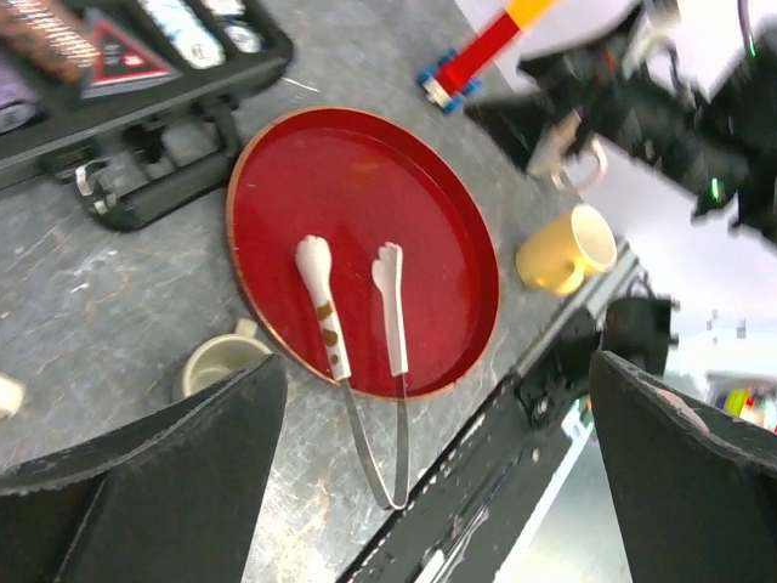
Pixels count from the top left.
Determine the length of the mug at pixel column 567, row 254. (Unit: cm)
About 12.0 centimetres, I think.
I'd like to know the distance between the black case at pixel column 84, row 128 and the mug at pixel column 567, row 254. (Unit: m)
They're about 0.457 metres apart.
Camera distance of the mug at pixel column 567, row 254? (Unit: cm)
About 59.3 centimetres.
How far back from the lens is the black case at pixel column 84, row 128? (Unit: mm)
I'd estimate 345 millimetres.
